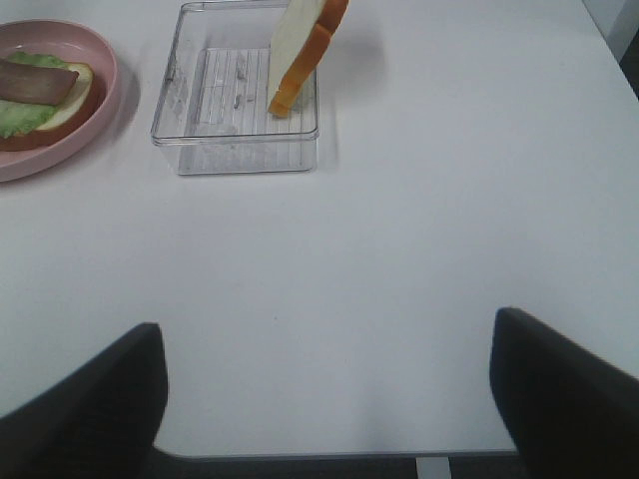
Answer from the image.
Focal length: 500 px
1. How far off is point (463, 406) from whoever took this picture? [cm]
31.8cm.
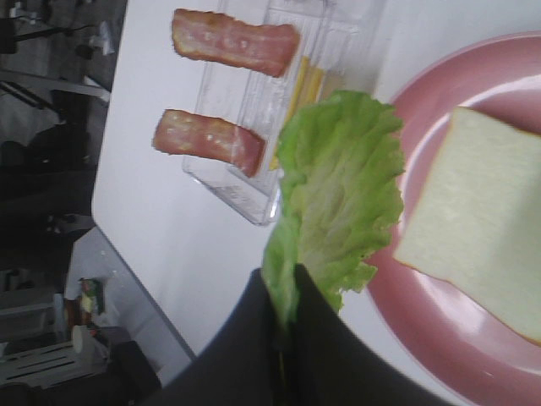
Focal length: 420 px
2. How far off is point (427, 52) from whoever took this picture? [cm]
29.6cm.
